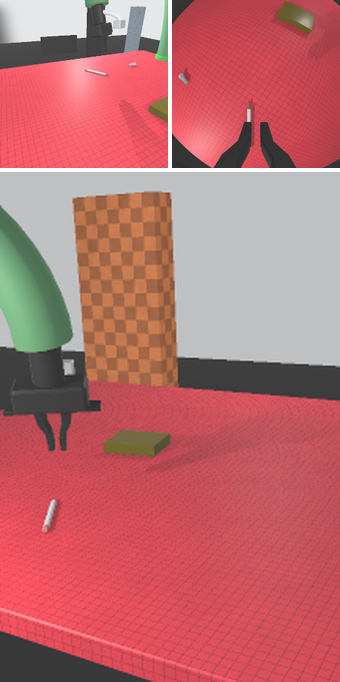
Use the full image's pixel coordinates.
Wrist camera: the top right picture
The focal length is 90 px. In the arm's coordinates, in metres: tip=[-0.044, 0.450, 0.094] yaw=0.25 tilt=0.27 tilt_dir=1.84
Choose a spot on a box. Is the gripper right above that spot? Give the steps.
Box: at (296, 17)
Where the gripper would land: (256, 110)
Error right in the picture ~ 0.101 m
Error up in the picture ~ 0.231 m
Picture right, in the arm's axes = (cos(yaw), sin(yaw)) = (cos(0.25), sin(0.25)) = (0.969, 0.247)
Picture up, in the arm's axes = (-sin(yaw), cos(yaw)) = (-0.247, 0.969)
Move = error right * picture right + error up * picture up = 0.101 * (0.969, 0.247) + 0.231 * (-0.247, 0.969) = (0.041, 0.249) m
Goal = tip + move = (-0.044, 0.450) + (0.041, 0.249) = (-0.003, 0.699) m
Length of the move = sqrt(0.041**2 + 0.249**2) = 0.252 m
Lined up (within 0.02 m)? 0.252 >= 0.02, so no
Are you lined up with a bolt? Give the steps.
Bolt: at (182, 78)
Where the gripper would land: (256, 110)
Error right in the picture ~ -0.187 m
Error up in the picture ~ 0.064 m
Picture right, in the arm's axes = (cos(yaw), sin(yaw)) = (cos(0.25), sin(0.25)) = (0.969, 0.247)
Picture up, in the arm's axes = (-sin(yaw), cos(yaw)) = (-0.247, 0.969)
Move = error right * picture right + error up * picture up = -0.187 * (0.969, 0.247) + 0.064 * (-0.247, 0.969) = (-0.197, 0.016) m
Goal = tip + move = (-0.044, 0.450) + (-0.197, 0.016) = (-0.241, 0.466) m
Length of the move = sqrt((-0.197)**2 + 0.016**2) = 0.198 m
Lined up (within 0.02 m)? 0.198 >= 0.02, so no
